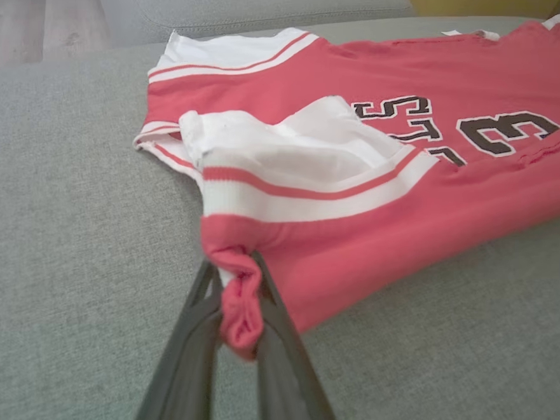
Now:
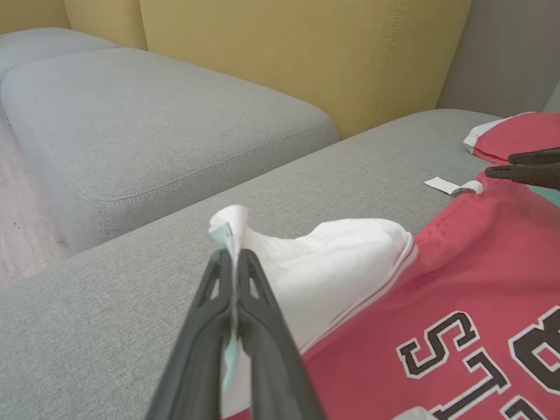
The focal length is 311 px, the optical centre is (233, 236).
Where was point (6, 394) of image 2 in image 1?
[60, 88]
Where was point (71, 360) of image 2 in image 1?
[111, 80]
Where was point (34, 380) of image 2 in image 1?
[81, 85]
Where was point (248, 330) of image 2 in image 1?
on the gripper
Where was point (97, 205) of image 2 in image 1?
[159, 30]
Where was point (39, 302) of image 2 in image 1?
[96, 55]
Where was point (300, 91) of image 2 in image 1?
out of view
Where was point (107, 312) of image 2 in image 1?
[146, 63]
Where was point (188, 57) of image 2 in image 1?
out of view
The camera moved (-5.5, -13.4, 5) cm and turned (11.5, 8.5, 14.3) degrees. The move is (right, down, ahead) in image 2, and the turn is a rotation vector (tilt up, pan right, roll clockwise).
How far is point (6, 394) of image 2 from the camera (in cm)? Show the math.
Match in image 1: (60, 88)
Lens distortion: too large to triangulate
Depth by eye: about 19.7 cm
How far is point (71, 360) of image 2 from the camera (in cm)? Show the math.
Match in image 1: (111, 80)
Lens distortion: small
Corrected for the turn = (111, 80) rotated by (-11.5, -8.5, -14.3) degrees = (37, 182)
Disparity in y = 182 - 360 = -178 px
Pixels from centre = 182 - 236 = -54 px
Depth = (focal length * move down - pixels from centre * move ahead) / disparity = (311 * (-13.4) - (-54) * 5) / (-178) = (-4167.4 - (-270)) / (-178) = -3897.4 / (-178) = 21.9 cm
